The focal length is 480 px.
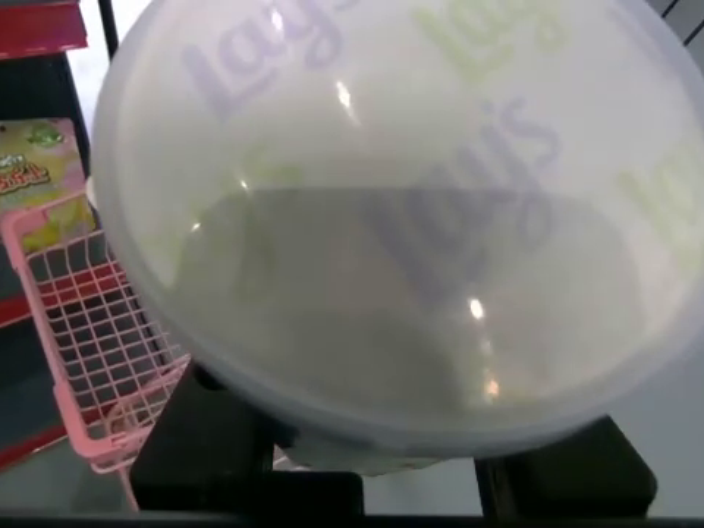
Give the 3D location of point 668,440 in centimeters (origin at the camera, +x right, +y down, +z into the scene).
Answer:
(92.5, 52.0, 147.6)

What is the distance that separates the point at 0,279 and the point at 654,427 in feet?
5.550

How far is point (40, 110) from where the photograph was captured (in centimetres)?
80.5

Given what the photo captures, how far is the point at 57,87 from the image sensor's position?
2.601 feet

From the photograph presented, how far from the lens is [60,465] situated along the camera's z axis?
1001mm

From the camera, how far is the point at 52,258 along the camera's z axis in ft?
2.400

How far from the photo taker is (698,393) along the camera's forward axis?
5.284ft

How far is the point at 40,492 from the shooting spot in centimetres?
96.3

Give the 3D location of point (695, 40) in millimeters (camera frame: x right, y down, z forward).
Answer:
(2150, -1406, 3181)

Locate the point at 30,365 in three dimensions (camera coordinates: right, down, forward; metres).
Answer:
(-0.691, 0.219, 0.995)

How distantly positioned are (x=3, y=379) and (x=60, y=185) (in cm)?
54.8

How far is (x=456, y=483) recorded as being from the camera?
111.5cm

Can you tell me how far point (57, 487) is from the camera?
0.977m

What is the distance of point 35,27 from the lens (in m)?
0.437
